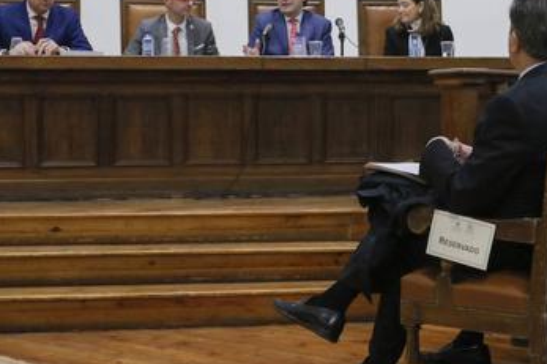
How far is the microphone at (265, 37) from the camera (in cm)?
653.9
